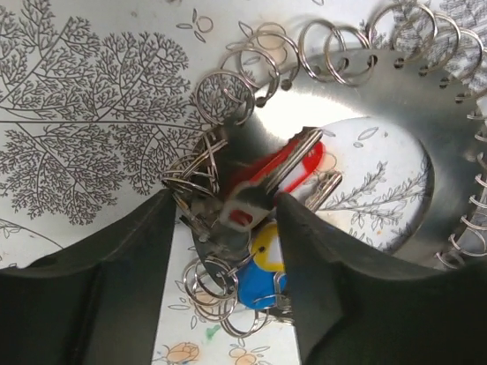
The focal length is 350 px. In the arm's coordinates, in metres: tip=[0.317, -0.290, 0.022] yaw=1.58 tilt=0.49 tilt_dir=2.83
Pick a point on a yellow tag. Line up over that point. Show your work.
Yellow tag: at (266, 249)
Spot straight below the gripper: (224, 198)
Gap right in the image ≈ 0.017 m
Gap up in the image ≈ -0.021 m
Image right, in the arm's axes = (cos(yaw), sin(yaw)) = (cos(1.58), sin(1.58)) = (-0.009, 1.000)
Image up, in the arm's axes = (-sin(yaw), cos(yaw)) = (-1.000, -0.009)
Move = gap right × image right + gap up × image up = 0.017 × (-0.009, 1.000) + (-0.021) × (-1.000, -0.009) = (0.021, 0.017) m
Goal = tip + move = (0.317, -0.290) + (0.021, 0.017) = (0.338, -0.273) m
Length of the move = √(0.021² + 0.017²) = 0.027 m
Lined up before moving (within 0.02 m)? 0.027 ≥ 0.02, so no
